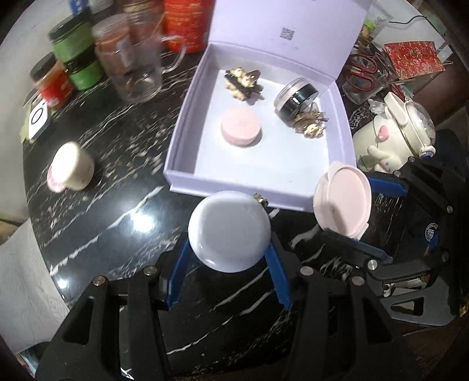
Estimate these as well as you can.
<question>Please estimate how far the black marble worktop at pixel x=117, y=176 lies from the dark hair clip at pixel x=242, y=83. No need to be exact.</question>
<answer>19 centimeters</answer>
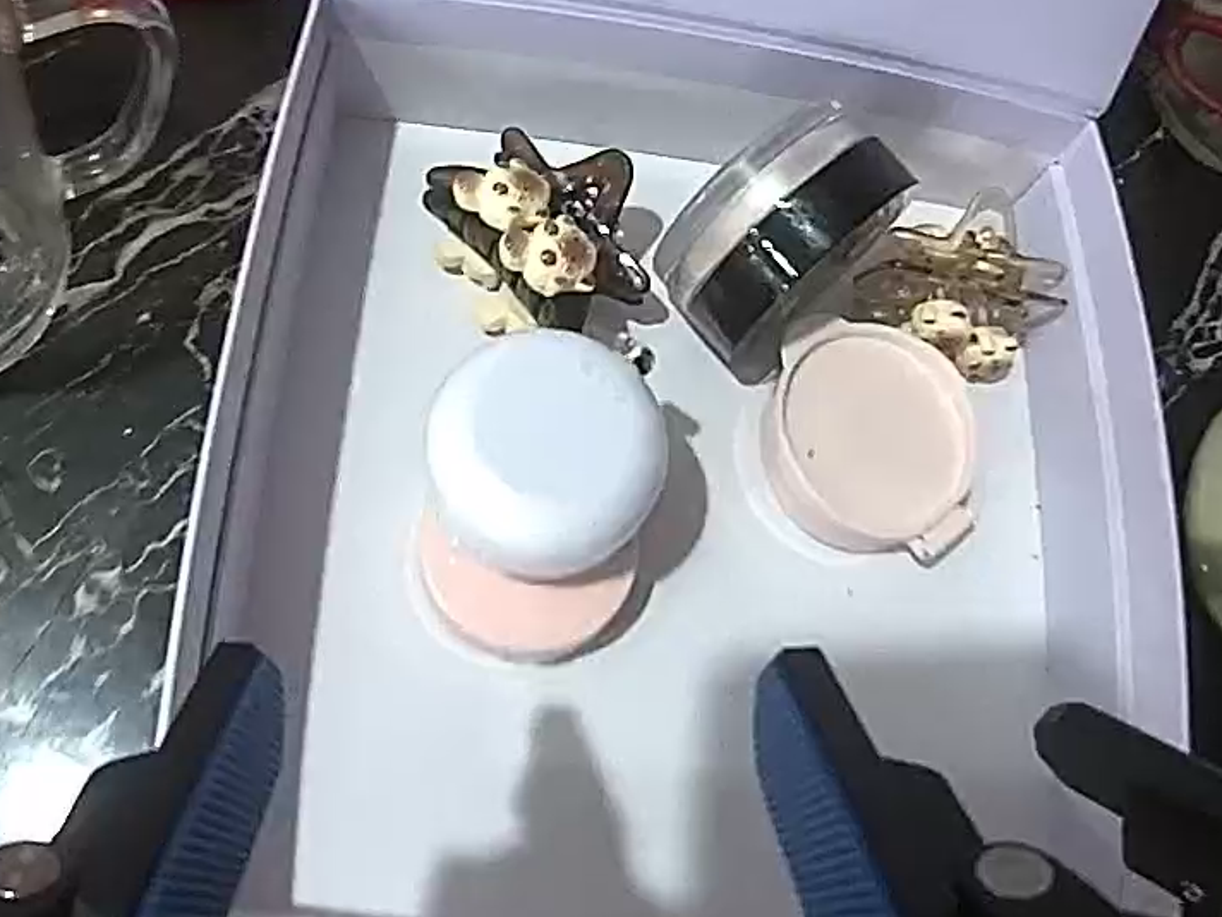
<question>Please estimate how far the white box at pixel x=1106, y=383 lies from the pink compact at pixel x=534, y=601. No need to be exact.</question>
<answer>15 centimeters</answer>
